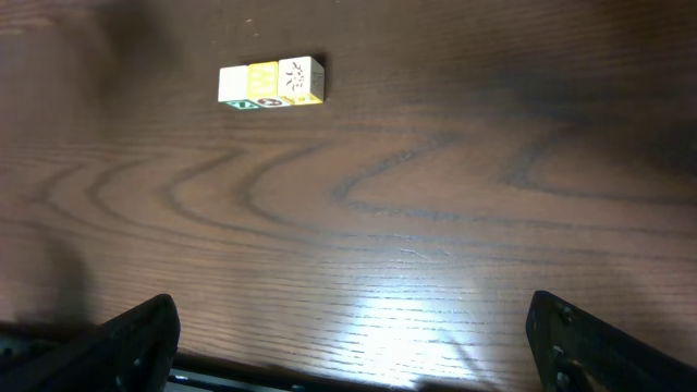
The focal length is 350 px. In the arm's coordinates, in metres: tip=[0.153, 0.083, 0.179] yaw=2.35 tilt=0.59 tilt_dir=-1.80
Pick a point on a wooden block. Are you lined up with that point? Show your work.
Wooden block: at (233, 74)
Going straight down, the gripper lands at: (428, 254)
Gap right in the picture: about -0.160 m
Gap up in the picture: about 0.151 m
Picture right, in the arm's axes = (cos(yaw), sin(yaw)) = (cos(2.35), sin(2.35)) = (-0.703, 0.711)
Picture up, in the arm's axes = (-sin(yaw), cos(yaw)) = (-0.711, -0.703)
Move = gap right * picture right + gap up * picture up = -0.160 * (-0.703, 0.711) + 0.151 * (-0.711, -0.703) = (0.005, -0.220) m
Goal = tip + move = (0.153, 0.083) + (0.005, -0.220) = (0.158, -0.137) m
Length of the move = sqrt(0.005^2 + (-0.220)^2) = 0.220 m
Lined up (within 0.02 m)? 0.220 >= 0.02, so no
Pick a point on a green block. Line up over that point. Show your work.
Green block: at (243, 105)
Going straight down, the gripper lands at: (428, 254)
Gap right in the picture: about -0.163 m
Gap up in the picture: about 0.130 m
Picture right, in the arm's axes = (cos(yaw), sin(yaw)) = (cos(2.35), sin(2.35)) = (-0.703, 0.711)
Picture up, in the arm's axes = (-sin(yaw), cos(yaw)) = (-0.711, -0.703)
Move = gap right * picture right + gap up * picture up = -0.163 * (-0.703, 0.711) + 0.130 * (-0.711, -0.703) = (0.022, -0.207) m
Goal = tip + move = (0.153, 0.083) + (0.022, -0.207) = (0.175, -0.124) m
Length of the move = sqrt(0.022^2 + (-0.207)^2) = 0.208 m
Lined up before moving (within 0.02 m)? 0.208 >= 0.02, so no
